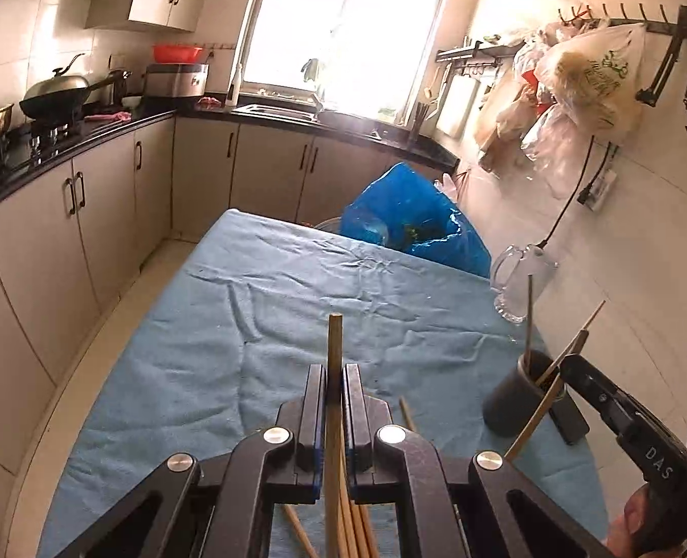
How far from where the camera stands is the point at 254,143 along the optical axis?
54.05 inches

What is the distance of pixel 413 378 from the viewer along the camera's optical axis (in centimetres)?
39.6

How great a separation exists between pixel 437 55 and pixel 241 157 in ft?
4.359

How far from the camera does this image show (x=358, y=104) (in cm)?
181.8

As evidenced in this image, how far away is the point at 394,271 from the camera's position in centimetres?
59.7

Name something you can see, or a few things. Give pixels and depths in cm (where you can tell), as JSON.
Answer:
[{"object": "dark holder cup", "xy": [515, 400], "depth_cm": 32.3}, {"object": "light chopstick", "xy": [335, 354]}, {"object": "blue cloth", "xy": [195, 359], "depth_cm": 32.0}]

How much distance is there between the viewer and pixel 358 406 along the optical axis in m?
0.090

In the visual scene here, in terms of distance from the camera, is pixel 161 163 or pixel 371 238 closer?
pixel 371 238

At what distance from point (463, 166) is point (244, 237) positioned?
1.208 m

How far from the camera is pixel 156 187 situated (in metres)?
1.310

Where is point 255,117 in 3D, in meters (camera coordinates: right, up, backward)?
(-0.408, 0.770, -1.300)

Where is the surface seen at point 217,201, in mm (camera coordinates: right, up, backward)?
(-669, 422, -1545)

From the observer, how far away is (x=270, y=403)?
12.20 inches

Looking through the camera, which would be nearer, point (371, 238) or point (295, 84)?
point (371, 238)

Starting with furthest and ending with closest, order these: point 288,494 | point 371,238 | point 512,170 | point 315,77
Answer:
point 315,77, point 512,170, point 371,238, point 288,494

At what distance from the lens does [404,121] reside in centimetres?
182.8

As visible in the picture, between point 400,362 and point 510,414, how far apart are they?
0.169m

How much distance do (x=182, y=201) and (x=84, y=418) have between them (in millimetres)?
1218
